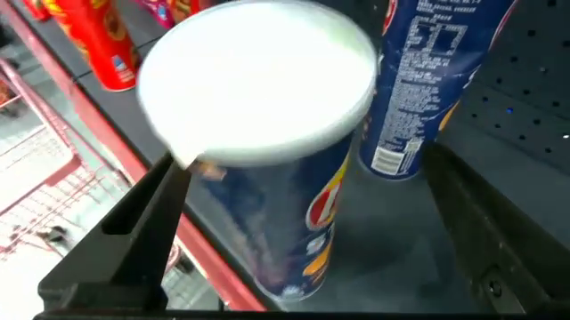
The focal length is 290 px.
Tell me if the spot at pixel x=525, y=301 is beyond 0.041 metres from the camera. (Y/N) Y
Is the spot at pixel x=354, y=232 in excess of 0.1 metres from the lens? (Y/N) Y
In this picture, how far from the camera is the spot at pixel x=124, y=182? 1.370 metres
What's the distance to the spot at pixel x=96, y=27 from the camera position? 0.339 metres
I'd like the distance from the camera to the spot at pixel x=382, y=167. 0.280 metres
Along the viewing direction, how far away is the spot at pixel x=388, y=51? 0.195 metres
What's the 3D distance the spot at pixel x=382, y=167 to the spot at pixel x=388, y=51? 0.119 metres
Where along the depth axis is the spot at pixel x=133, y=247, counting from the camera? 0.072 metres
